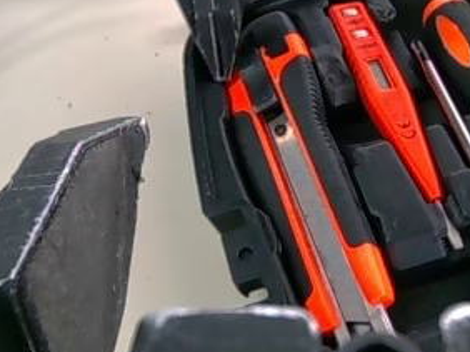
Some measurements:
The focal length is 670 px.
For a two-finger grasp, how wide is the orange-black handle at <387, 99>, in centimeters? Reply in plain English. Measured across, the orange-black handle at <387, 99> comes to 1.8 cm.
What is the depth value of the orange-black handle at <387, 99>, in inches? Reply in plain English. The range from the camera to the orange-black handle at <387, 99> is 10.2 in.
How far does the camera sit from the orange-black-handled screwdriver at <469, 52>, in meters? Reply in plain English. Relative to the camera, the orange-black-handled screwdriver at <469, 52> sits at a depth of 0.267 m.
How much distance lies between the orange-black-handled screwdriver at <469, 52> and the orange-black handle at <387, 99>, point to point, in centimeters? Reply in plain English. Taking depth into account, the orange-black-handled screwdriver at <469, 52> and the orange-black handle at <387, 99> are 3.9 cm apart.
